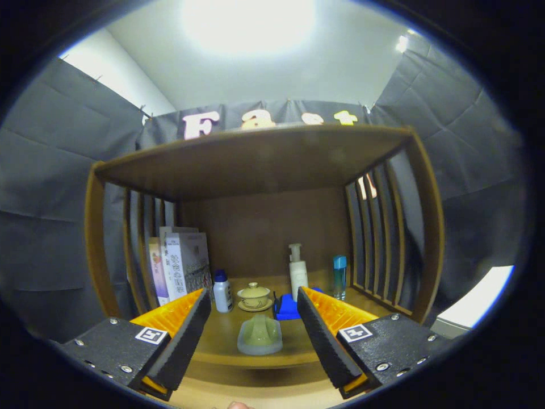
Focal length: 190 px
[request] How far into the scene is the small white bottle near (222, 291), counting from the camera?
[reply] It's roughly 397 mm from the lens.
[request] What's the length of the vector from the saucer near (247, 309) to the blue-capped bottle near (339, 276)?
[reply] About 258 mm.
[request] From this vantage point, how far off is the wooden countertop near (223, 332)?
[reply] The camera is 290 mm from the wooden countertop near (223, 332).
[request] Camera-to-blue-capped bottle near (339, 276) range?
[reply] 440 mm.
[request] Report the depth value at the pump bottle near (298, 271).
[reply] The pump bottle near (298, 271) sits about 454 mm away.
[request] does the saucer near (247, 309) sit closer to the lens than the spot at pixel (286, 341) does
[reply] No
